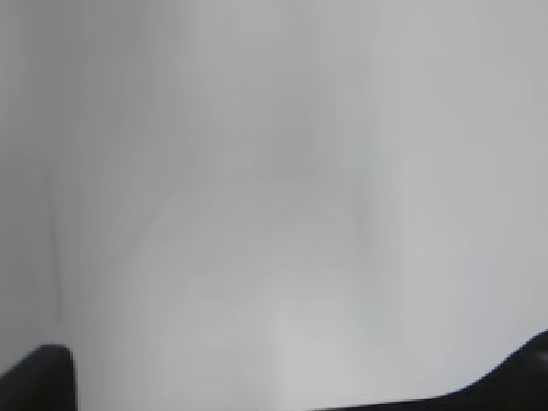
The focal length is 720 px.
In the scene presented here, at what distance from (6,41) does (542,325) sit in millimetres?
207

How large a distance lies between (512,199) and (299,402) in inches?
4.04

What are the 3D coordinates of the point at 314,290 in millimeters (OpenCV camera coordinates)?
(14, 29, 248)

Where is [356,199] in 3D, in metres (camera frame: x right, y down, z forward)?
(0.029, -0.002, 0.249)

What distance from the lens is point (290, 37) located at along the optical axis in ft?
0.809

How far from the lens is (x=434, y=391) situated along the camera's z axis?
251mm

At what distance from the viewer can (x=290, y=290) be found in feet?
0.813

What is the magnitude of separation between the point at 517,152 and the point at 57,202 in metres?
0.159

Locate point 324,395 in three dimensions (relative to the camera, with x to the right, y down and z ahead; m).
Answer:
(0.017, 0.066, 0.250)

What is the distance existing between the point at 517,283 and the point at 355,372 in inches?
2.56

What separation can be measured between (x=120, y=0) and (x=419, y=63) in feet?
0.341

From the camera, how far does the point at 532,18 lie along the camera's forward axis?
25.1 cm

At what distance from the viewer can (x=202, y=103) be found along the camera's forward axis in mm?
245

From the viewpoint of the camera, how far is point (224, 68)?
24.5 cm

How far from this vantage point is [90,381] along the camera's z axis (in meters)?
0.245

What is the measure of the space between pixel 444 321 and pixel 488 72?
88 mm

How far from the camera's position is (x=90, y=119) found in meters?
0.243

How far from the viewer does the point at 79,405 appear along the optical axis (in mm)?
245
